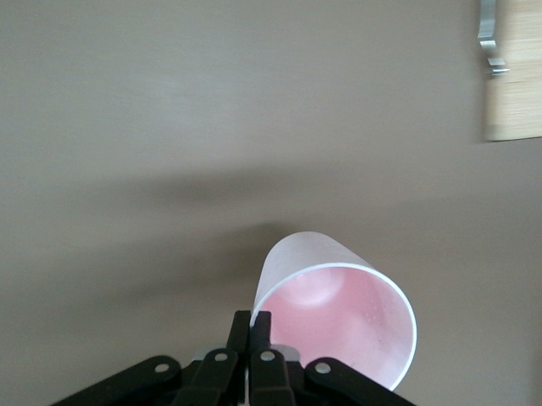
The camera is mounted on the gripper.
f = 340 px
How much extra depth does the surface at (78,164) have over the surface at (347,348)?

8.3 cm

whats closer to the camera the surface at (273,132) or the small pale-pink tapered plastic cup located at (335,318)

The small pale-pink tapered plastic cup located at (335,318)

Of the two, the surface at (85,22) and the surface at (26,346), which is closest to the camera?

The surface at (85,22)

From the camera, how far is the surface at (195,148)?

29.1 cm

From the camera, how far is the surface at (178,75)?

27.7 cm

